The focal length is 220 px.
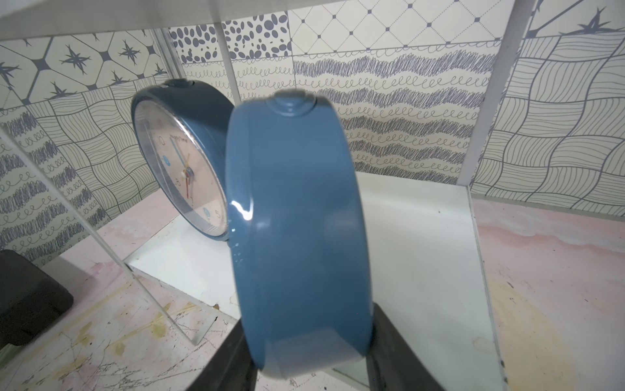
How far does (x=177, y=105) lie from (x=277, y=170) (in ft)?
0.373

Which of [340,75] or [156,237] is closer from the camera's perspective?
[156,237]

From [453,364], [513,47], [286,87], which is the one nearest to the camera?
[453,364]

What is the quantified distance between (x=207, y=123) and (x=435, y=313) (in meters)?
0.182

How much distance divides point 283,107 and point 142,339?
15.47 inches

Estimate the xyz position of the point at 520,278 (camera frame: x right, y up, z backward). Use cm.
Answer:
(30.6, -11.8, -31.7)

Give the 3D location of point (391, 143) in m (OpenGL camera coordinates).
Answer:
(0.190, 0.102, -0.506)

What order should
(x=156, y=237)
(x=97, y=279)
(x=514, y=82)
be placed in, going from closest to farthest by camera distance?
(x=156, y=237)
(x=514, y=82)
(x=97, y=279)

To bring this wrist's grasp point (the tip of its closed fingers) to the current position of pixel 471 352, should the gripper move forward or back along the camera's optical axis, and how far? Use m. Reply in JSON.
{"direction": "forward", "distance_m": 0.026}

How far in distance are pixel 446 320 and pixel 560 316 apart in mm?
279

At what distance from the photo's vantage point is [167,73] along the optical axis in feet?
2.122

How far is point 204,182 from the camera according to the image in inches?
6.92

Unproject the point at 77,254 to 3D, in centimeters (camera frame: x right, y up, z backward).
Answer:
(-48.1, -12.2, -45.2)

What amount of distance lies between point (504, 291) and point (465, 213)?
0.653ft

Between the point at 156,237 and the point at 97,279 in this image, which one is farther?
the point at 97,279

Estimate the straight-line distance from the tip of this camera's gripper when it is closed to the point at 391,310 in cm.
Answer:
7.5

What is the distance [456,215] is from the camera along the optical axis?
202 millimetres

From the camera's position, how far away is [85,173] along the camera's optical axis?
513 mm

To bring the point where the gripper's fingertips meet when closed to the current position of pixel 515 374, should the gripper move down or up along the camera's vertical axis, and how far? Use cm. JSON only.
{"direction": "down", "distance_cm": 13.5}

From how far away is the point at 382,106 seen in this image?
18.59 inches

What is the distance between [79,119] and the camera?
1.607ft

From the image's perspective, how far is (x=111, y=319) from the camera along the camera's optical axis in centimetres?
33.4

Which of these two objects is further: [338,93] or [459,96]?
[338,93]

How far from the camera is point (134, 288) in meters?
0.373

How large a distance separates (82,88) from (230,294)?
0.620 m

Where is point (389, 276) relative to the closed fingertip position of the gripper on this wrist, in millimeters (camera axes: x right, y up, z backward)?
(58, -8, -67)

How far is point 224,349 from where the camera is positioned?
2.73 inches
